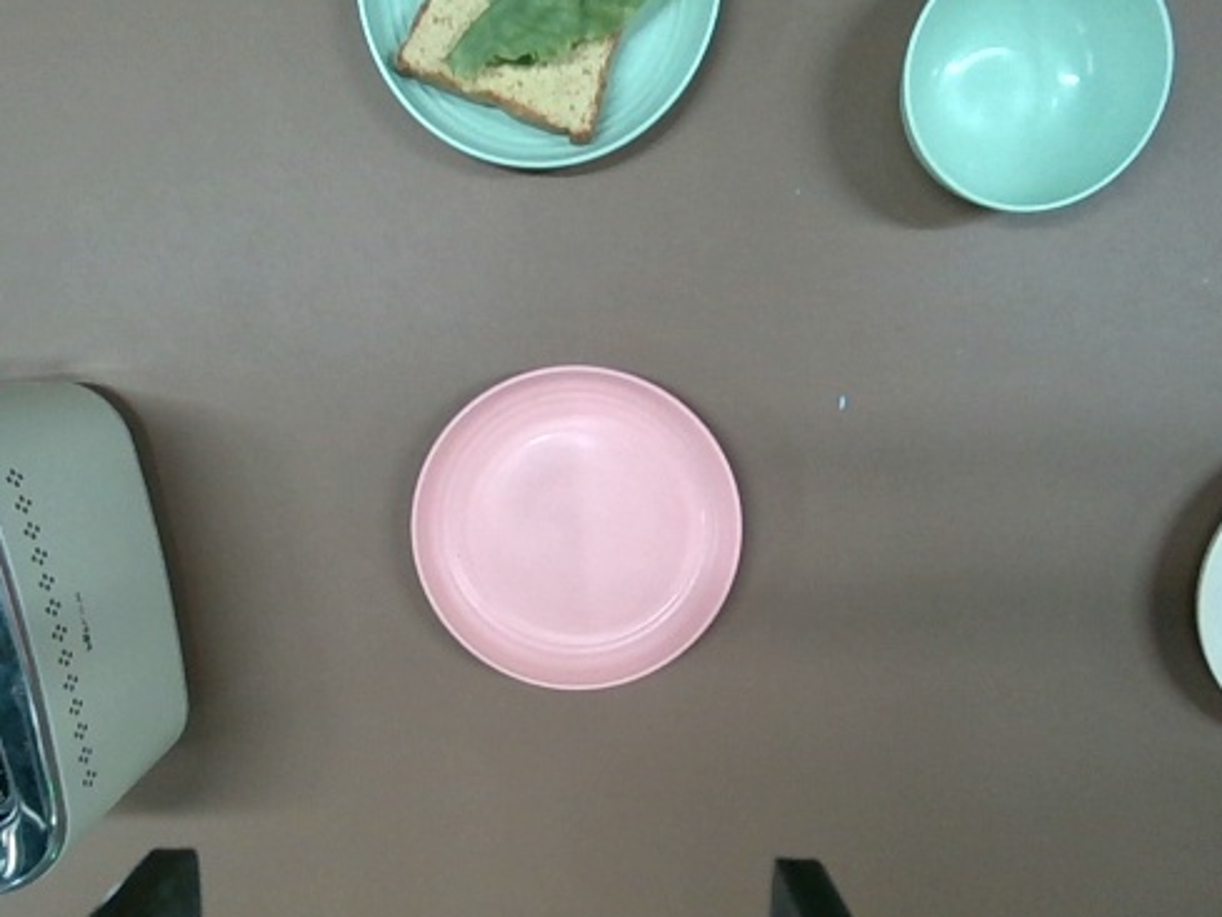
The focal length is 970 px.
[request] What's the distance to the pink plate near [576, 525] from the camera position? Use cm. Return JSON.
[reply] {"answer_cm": 60.4}
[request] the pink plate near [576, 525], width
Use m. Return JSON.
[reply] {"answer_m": 0.201}
